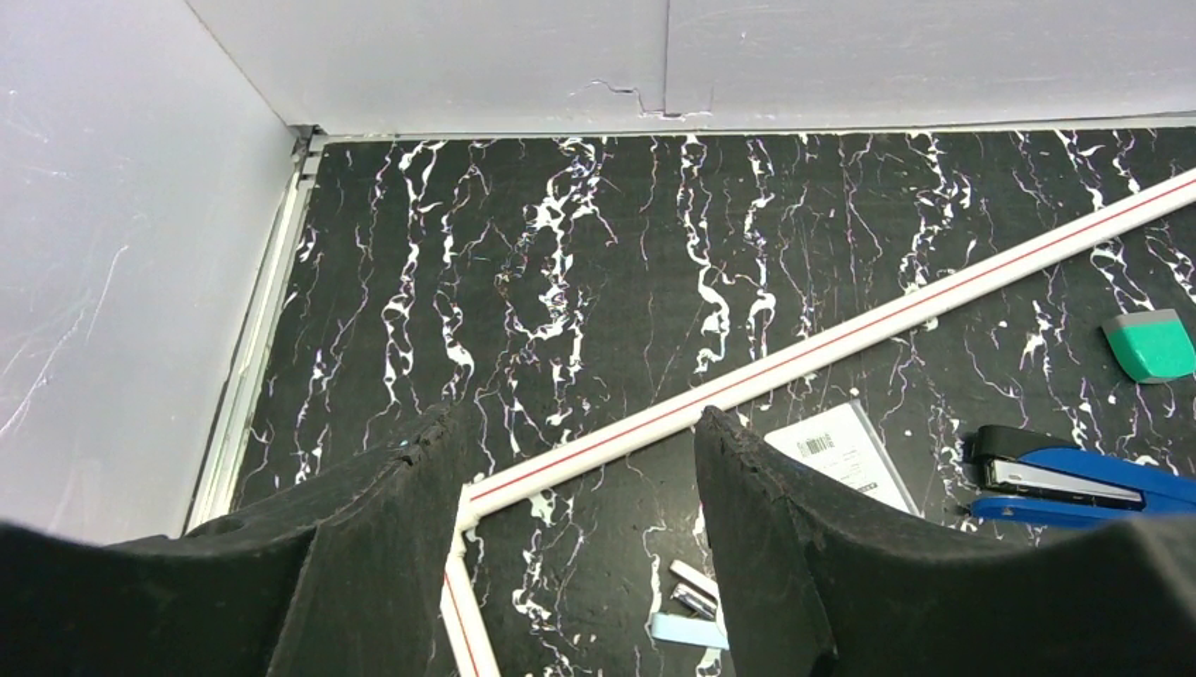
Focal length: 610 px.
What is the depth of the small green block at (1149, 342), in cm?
43.1
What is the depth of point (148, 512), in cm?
49.8
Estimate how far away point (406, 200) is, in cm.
58.9
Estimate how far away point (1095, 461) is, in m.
0.417
